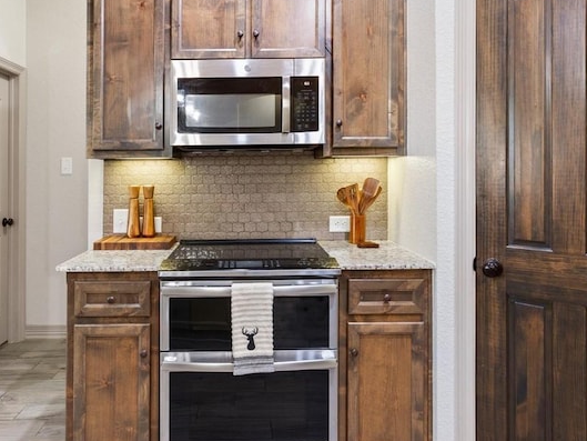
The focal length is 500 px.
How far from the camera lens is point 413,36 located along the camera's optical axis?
2289mm

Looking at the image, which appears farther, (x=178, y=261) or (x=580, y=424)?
(x=178, y=261)

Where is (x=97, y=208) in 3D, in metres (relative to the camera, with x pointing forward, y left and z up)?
(2.67, 1.05, 0.07)

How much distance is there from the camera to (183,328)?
202cm

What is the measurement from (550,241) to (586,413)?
60cm

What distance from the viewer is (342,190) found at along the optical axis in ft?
8.54

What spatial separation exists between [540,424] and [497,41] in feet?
4.68

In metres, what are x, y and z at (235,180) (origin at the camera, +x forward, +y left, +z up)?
(2.73, 0.32, 0.22)

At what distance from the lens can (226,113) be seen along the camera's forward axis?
2.32 metres

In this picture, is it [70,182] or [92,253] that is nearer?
[92,253]

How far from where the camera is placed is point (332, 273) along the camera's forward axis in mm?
2039

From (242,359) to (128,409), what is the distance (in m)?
0.52

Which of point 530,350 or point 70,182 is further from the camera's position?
point 70,182

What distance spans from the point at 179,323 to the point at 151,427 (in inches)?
17.5

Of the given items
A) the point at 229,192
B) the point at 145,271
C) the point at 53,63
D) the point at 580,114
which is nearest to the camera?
the point at 580,114

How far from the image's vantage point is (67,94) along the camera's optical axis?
3.88m

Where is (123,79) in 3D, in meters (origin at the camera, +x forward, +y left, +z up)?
(2.34, 0.80, 0.66)

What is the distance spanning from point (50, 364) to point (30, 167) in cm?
153

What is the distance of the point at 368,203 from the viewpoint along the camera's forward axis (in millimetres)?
2564

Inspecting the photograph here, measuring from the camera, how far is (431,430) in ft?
6.87

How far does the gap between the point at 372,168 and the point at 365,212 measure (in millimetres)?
253

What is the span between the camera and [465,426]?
200 centimetres

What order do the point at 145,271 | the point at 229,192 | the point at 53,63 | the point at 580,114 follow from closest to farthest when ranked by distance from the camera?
the point at 580,114 < the point at 145,271 < the point at 229,192 < the point at 53,63
